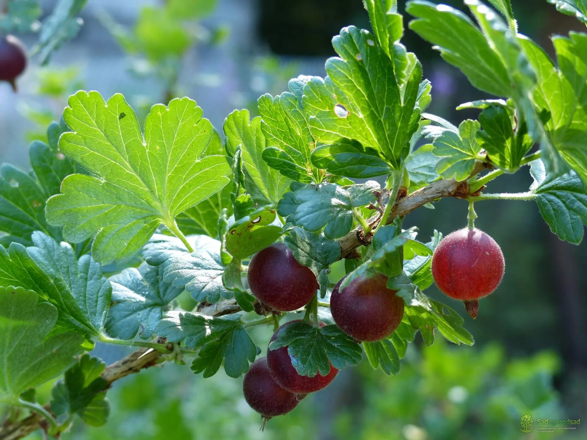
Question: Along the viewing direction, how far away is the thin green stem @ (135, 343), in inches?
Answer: roughly 8.0in

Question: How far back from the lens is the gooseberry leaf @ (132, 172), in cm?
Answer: roughly 19.5cm

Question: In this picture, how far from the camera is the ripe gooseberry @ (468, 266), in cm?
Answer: roughly 18.2cm

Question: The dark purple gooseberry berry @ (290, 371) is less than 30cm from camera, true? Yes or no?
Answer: yes

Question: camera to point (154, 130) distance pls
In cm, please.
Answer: roughly 19.3cm

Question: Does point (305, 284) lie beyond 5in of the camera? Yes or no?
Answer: yes

